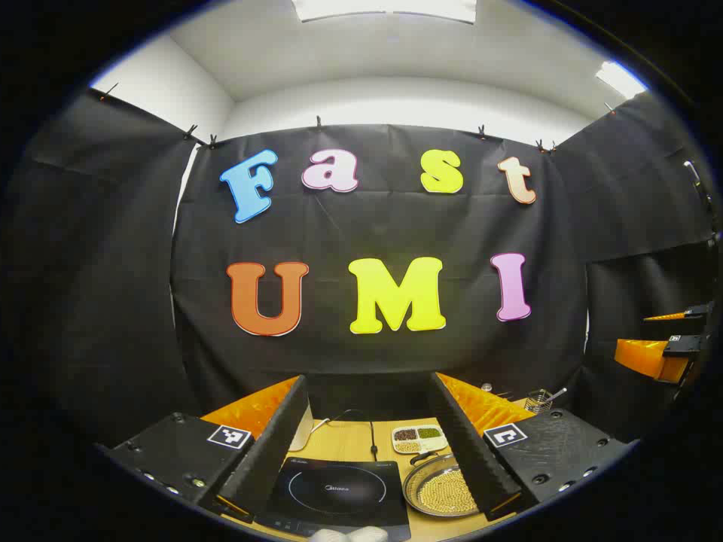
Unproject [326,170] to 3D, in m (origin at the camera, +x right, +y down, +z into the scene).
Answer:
(-0.137, -0.434, 0.837)

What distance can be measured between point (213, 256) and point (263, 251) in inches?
8.60

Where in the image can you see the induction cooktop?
(337, 493)

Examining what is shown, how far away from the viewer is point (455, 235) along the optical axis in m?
0.82

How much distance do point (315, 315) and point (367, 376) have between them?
0.971ft

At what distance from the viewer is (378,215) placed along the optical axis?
82.4cm

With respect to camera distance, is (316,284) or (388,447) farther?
(316,284)

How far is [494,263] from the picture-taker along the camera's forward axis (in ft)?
2.61

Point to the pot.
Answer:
(441,489)

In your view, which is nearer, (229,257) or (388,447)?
(388,447)

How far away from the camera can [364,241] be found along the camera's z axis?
81.8cm

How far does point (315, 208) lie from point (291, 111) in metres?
0.84

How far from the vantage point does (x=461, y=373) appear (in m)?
0.74

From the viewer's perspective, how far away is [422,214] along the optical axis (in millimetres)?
824

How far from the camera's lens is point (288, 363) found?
751 mm

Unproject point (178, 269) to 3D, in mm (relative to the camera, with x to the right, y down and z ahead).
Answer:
(-755, -14, 783)

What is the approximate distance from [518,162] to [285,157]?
40.92 inches

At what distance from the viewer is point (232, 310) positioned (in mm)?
773
